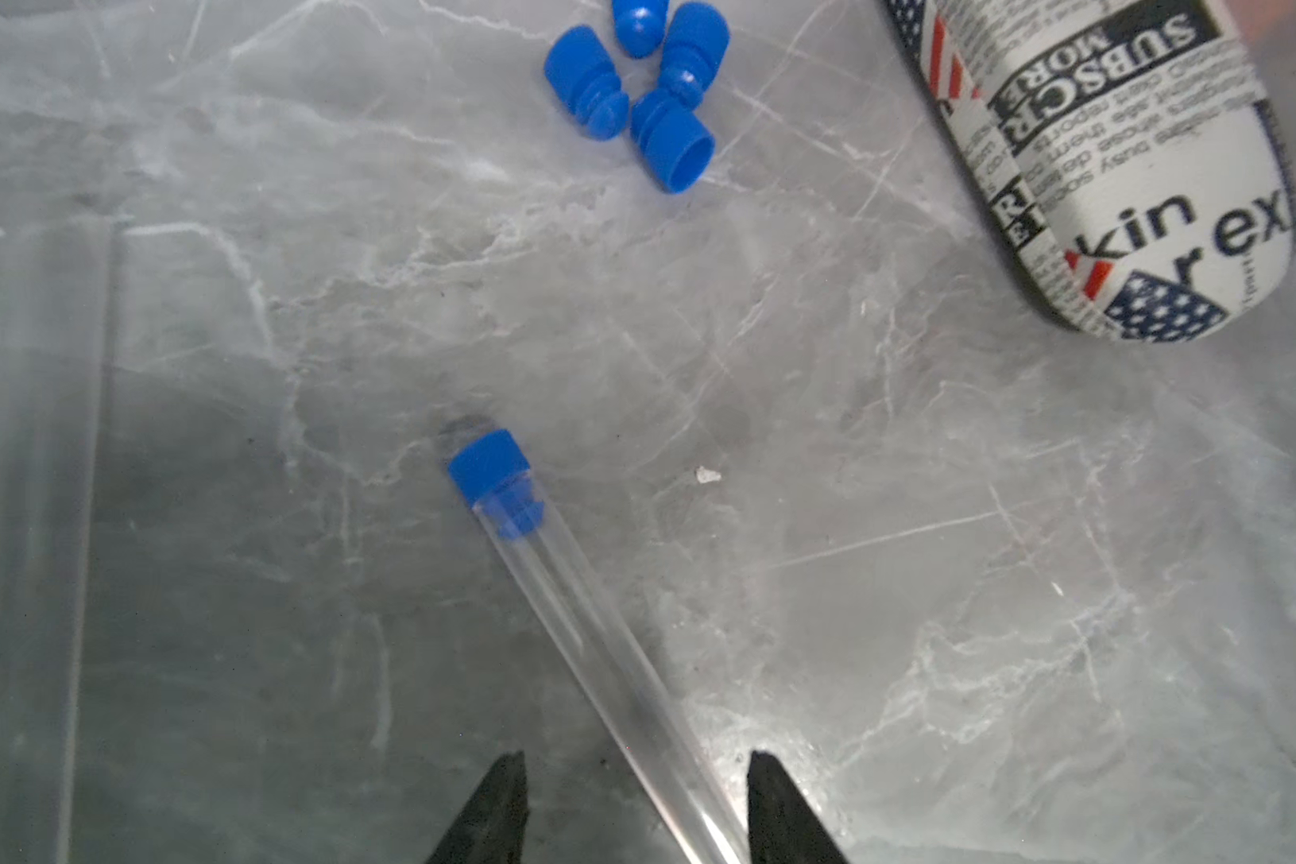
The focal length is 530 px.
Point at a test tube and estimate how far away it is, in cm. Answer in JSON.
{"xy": [603, 660], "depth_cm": 12.2}
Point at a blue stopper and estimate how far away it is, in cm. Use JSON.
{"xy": [577, 67], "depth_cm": 12.8}
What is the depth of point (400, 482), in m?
0.121
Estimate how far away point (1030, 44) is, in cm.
12.8
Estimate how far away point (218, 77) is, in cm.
12.8
